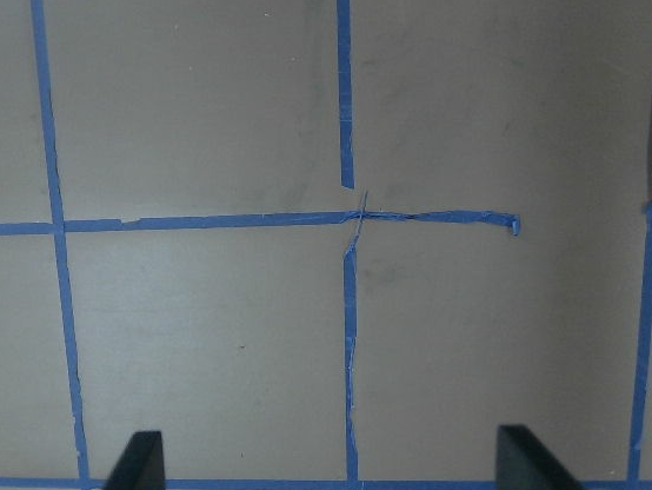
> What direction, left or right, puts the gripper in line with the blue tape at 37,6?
left
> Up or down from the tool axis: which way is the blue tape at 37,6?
up
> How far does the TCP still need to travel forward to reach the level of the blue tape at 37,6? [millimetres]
296 millimetres
